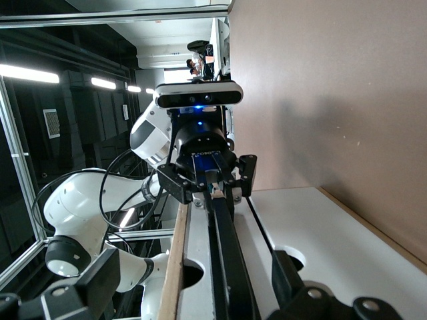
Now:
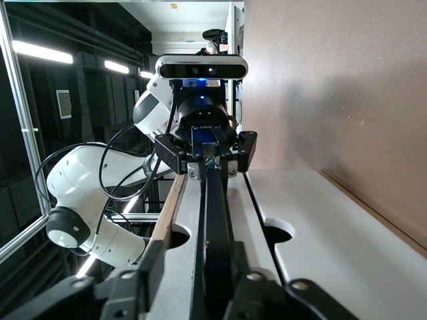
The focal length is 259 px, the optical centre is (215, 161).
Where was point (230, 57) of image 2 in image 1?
[225, 84]
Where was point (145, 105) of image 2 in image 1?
[141, 131]
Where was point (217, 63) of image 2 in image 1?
[213, 91]
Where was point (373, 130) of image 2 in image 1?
[369, 151]
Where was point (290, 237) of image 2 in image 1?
[302, 266]
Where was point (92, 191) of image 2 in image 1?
[91, 217]
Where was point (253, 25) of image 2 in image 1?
[239, 39]
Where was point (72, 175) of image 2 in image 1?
[70, 203]
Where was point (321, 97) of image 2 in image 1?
[315, 115]
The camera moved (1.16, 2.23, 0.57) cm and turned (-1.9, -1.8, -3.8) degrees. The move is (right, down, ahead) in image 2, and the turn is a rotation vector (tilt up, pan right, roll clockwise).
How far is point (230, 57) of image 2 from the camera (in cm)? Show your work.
Match in image 1: (225, 84)
Lens distortion: small
Corrected for the turn = (225, 84) rotated by (1.9, 1.8, 3.8) degrees = (239, 76)
Shift in y = 76 - 57 = 19 px
Pixels from centre = 76 - 161 = -85 px
Depth = (focal length * move down - pixels from centre * move ahead) / shift = (259 * 2.23 - (-85) * 0.57) / 19 = (577.57 - (-48.45)) / 19 = 626.02 / 19 = 32.9 cm
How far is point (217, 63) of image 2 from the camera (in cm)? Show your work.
Match in image 1: (213, 91)
Lens distortion: small
Corrected for the turn = (213, 91) rotated by (1.9, 1.8, 3.8) degrees = (226, 82)
Shift in y = 82 - 63 = 19 px
Pixels from centre = 82 - 161 = -79 px
Depth = (focal length * move down - pixels from centre * move ahead) / shift = (259 * 2.23 - (-79) * 0.57) / 19 = (577.57 - (-45.03)) / 19 = 622.6 / 19 = 32.8 cm
